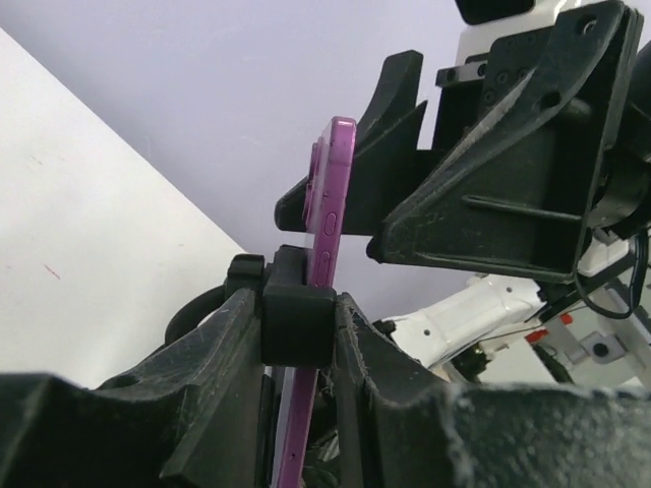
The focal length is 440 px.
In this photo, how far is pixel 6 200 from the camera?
14.54 inches

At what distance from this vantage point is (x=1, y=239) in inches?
13.37

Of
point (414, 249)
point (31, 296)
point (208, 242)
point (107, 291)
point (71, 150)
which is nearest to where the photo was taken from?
point (414, 249)

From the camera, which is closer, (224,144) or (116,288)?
(116,288)

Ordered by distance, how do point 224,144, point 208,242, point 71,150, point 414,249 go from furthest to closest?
point 224,144, point 208,242, point 71,150, point 414,249

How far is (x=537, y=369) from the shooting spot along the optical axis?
7.968 feet

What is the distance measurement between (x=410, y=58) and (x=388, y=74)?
15mm

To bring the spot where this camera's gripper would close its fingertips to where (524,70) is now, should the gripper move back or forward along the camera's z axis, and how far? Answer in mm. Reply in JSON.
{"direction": "forward", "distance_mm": 43}

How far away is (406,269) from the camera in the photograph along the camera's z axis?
2.528 ft

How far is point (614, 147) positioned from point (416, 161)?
0.339 ft

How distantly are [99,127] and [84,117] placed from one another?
20 mm

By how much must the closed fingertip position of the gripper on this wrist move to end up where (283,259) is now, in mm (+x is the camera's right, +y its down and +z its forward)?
(-6, -12, 11)

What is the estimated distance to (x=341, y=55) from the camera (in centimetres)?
62.2

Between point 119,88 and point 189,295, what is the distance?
1.096ft

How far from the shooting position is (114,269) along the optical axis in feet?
1.384

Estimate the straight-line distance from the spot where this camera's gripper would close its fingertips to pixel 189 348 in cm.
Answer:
6.1

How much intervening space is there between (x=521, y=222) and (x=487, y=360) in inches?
54.36

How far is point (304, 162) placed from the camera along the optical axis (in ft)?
2.243

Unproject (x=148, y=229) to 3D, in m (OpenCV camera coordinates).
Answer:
(-0.210, -0.017, 0.514)

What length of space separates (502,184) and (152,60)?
0.591 m

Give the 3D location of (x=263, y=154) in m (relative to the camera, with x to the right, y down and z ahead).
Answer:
(-0.095, -0.137, 0.673)

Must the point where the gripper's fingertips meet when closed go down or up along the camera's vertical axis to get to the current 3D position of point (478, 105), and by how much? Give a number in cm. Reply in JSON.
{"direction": "up", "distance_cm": 8.3}

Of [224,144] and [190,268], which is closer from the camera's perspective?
[190,268]

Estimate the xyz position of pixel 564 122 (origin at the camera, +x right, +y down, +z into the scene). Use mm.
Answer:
(87, -44, 164)

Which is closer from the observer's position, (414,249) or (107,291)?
(414,249)

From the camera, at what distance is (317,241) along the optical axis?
0.446ft

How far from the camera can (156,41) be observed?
0.598m
